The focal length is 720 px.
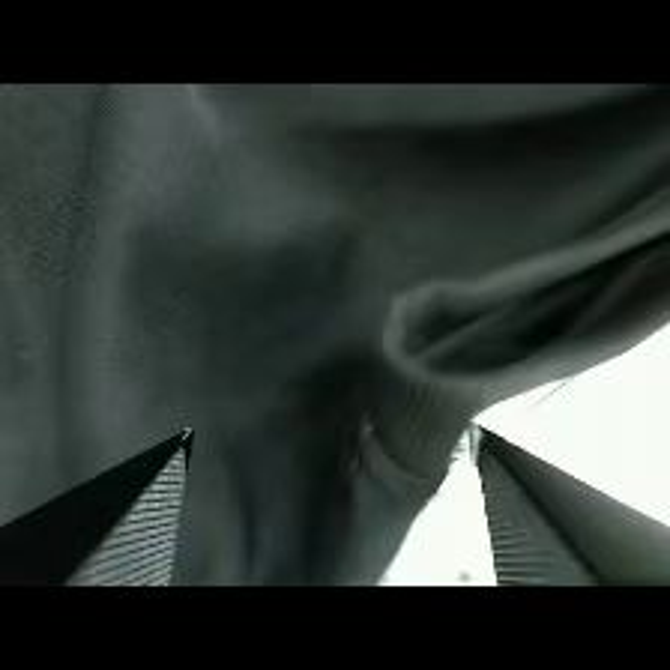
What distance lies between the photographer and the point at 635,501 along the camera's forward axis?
0.388 metres

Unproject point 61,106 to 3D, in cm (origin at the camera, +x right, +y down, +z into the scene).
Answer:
(-8.0, -7.7, 22.9)

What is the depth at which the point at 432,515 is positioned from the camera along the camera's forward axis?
33.6 centimetres

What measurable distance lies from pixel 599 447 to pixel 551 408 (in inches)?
1.68

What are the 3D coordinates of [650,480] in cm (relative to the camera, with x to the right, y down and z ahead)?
(18.2, 7.2, 38.6)

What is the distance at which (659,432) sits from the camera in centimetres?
38.0

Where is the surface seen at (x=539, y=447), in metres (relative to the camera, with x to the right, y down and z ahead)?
(0.112, 0.050, 0.354)

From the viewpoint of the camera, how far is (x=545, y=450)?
356 millimetres

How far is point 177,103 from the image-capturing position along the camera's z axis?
0.770 ft

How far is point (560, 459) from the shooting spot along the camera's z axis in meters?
0.362

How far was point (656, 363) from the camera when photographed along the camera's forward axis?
36.9 centimetres

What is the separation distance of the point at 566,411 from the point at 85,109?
0.259 m

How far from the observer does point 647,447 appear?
38.0 cm

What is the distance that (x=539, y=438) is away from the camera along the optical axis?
35.3cm
